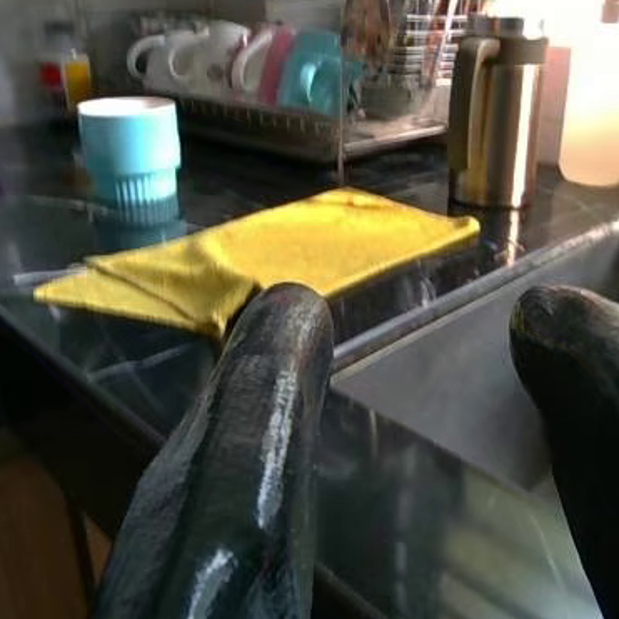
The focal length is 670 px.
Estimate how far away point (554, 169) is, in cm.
66.4
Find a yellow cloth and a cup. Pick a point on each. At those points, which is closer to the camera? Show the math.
Yellow cloth: at (332, 241), depth ≈ 46.0 cm
Cup: at (129, 134), depth ≈ 52.7 cm
Compare the depths: 46.0 < 52.7
Answer: yellow cloth
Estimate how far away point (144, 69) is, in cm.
81.9
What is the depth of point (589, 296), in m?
0.091
